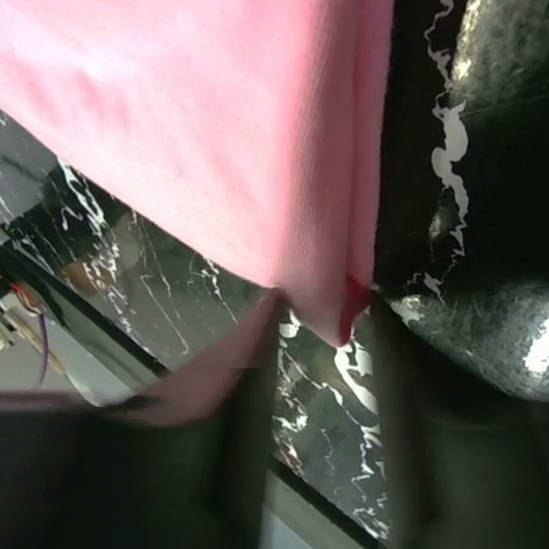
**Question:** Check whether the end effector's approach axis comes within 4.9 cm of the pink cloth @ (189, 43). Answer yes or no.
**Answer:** No.

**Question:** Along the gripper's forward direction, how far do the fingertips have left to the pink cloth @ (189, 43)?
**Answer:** It's 1.0 cm.

